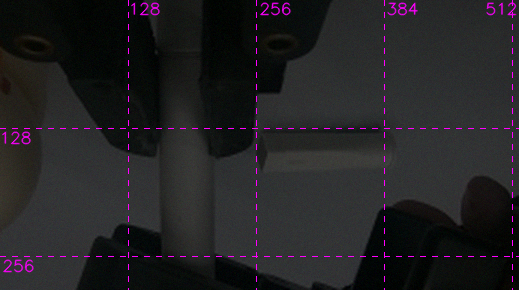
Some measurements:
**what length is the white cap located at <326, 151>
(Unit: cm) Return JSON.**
{"answer_cm": 9.0}

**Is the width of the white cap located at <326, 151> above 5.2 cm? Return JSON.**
{"answer": false}

